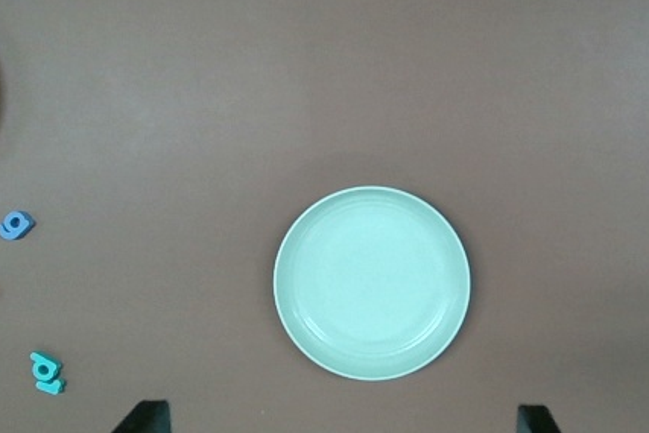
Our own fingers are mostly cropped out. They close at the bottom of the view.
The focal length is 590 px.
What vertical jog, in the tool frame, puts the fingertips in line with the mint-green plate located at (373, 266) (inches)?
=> down 2.2 in
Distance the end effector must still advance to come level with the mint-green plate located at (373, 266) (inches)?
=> 17.5 in
